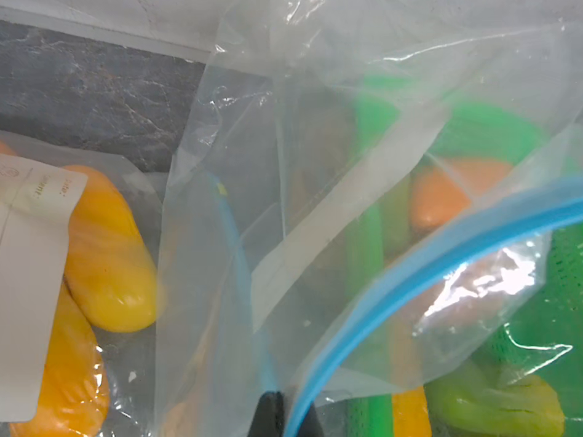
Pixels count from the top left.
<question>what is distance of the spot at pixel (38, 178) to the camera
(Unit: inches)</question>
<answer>9.6 in</answer>
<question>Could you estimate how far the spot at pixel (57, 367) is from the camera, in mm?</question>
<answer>215 mm</answer>
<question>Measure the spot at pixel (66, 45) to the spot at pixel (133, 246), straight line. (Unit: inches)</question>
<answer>8.8 in</answer>
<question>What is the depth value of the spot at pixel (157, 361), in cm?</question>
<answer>28.8 cm</answer>
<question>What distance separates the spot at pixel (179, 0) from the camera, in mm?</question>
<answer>411 mm</answer>
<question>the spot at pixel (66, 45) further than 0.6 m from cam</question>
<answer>no</answer>
